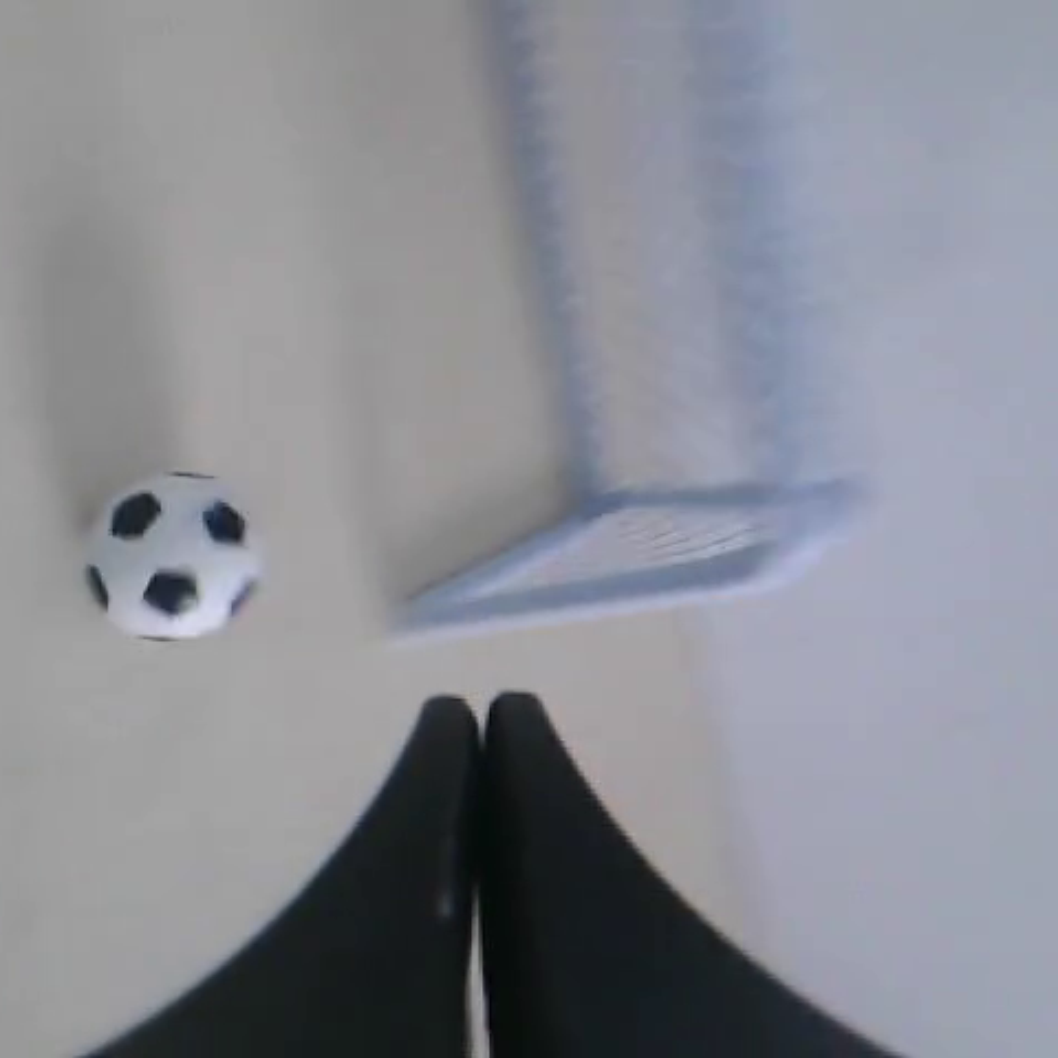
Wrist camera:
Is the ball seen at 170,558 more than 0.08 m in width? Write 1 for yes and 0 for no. 0
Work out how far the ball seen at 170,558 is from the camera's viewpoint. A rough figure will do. Roughly 24 cm.
